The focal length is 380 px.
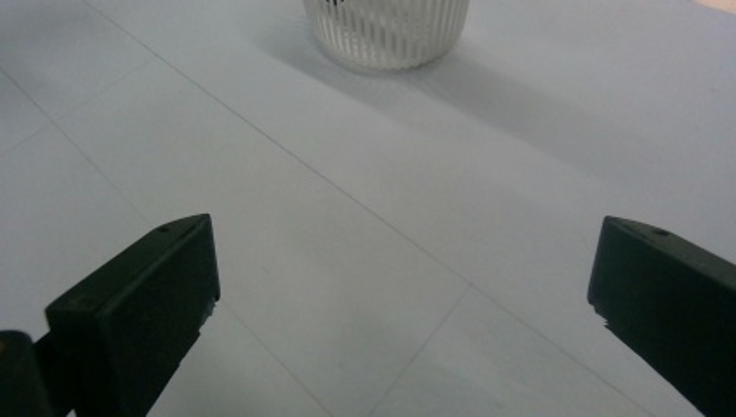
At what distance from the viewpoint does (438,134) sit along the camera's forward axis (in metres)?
0.248

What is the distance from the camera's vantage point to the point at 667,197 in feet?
0.703

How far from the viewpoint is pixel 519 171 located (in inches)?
9.04

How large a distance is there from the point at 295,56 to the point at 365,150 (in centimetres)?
11.1

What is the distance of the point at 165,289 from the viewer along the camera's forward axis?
70 mm

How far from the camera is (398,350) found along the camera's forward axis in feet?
0.606

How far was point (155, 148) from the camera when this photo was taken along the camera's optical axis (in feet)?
0.855

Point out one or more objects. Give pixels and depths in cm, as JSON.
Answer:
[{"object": "basket", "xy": [387, 32], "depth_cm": 24.6}]

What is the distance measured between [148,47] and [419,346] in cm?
32.1

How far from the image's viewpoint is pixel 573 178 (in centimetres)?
22.5

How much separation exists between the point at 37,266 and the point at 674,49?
44.6 cm

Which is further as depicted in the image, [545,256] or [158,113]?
[158,113]

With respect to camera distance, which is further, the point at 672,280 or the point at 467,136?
the point at 467,136

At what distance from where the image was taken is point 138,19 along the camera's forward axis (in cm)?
33.8

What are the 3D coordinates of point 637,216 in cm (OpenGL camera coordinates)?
(15.1, -0.5, -21.0)

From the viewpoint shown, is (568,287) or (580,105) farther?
(580,105)

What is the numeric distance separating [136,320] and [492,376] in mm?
161

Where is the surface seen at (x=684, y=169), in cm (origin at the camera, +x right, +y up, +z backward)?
(18.8, 2.3, -22.2)
